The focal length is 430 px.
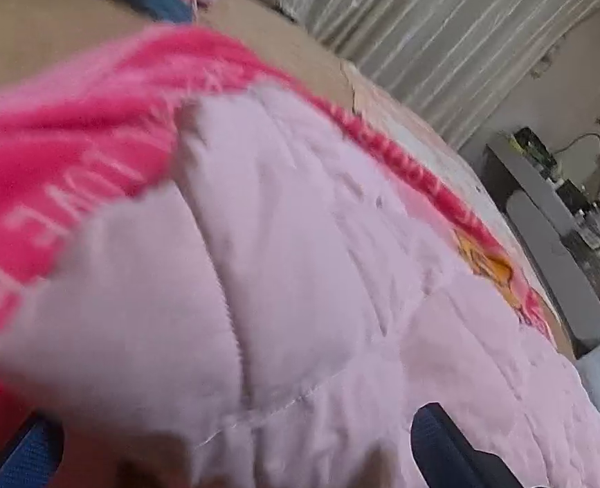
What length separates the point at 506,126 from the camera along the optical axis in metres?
2.868

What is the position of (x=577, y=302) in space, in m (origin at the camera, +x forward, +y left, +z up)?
(1.664, -1.302, -0.224)

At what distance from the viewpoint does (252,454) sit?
9.8 cm

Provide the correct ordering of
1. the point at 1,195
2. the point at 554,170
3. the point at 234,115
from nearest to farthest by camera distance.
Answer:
1. the point at 234,115
2. the point at 1,195
3. the point at 554,170

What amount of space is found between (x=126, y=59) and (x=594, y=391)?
1871 mm

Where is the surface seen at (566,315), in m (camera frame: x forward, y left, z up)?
(1.672, -1.244, -0.285)

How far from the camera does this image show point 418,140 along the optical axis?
1341 mm

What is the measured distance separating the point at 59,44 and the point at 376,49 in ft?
8.406

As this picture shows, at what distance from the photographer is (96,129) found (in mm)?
316

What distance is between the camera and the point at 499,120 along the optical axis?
9.358ft

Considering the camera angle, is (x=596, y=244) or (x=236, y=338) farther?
(x=596, y=244)

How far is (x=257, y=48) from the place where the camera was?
3.049 feet

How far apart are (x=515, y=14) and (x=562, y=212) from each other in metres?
1.377

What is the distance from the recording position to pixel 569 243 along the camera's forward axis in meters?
2.194

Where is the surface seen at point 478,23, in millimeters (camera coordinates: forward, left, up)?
(2444, -1252, 1503)

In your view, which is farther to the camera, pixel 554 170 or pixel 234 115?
pixel 554 170

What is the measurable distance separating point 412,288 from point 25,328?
161 mm

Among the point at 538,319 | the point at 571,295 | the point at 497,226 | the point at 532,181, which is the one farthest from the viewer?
the point at 532,181

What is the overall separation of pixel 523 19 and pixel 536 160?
1.013 m

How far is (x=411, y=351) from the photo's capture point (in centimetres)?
16.7

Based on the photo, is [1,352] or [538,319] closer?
[1,352]

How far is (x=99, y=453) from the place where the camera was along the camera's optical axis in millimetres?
147

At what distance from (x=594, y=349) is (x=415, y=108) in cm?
198.4
